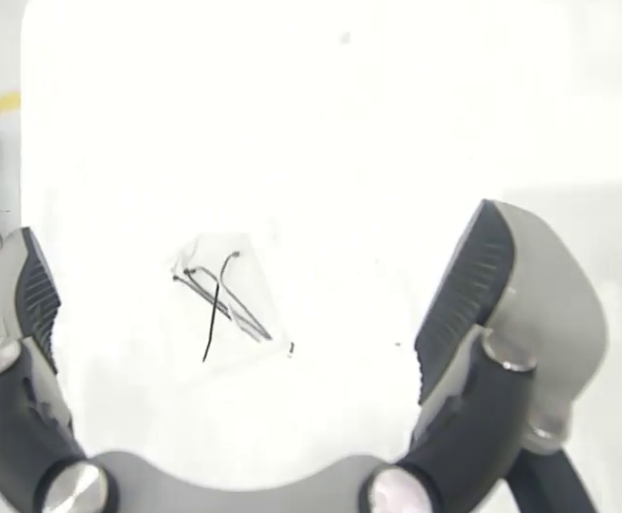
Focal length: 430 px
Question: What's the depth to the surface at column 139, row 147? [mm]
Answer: 373

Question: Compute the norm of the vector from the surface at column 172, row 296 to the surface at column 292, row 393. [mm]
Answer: 137

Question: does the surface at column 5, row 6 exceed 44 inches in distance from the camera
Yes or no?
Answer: yes

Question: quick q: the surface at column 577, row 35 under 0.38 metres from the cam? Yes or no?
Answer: yes

